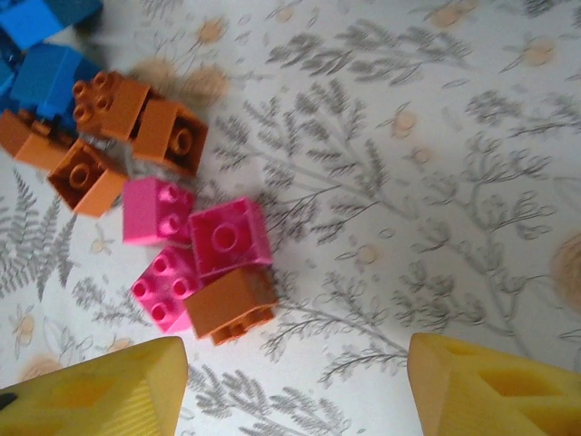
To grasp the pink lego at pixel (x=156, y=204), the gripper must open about 3 cm.
